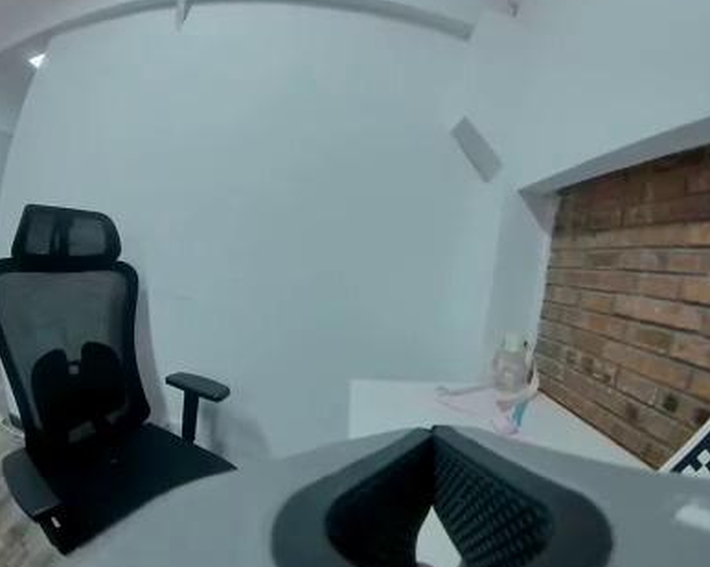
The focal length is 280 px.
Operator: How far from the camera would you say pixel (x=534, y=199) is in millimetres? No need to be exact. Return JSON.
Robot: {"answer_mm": 787}
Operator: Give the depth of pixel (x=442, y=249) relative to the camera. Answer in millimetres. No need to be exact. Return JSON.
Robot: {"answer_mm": 929}
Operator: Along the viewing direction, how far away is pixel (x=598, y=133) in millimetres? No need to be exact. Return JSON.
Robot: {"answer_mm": 422}
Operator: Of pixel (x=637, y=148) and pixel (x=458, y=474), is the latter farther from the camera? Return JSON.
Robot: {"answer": false}
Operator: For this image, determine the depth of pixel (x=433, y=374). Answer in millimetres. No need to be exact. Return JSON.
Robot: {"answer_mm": 937}
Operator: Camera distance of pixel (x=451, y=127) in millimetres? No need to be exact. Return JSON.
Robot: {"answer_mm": 908}
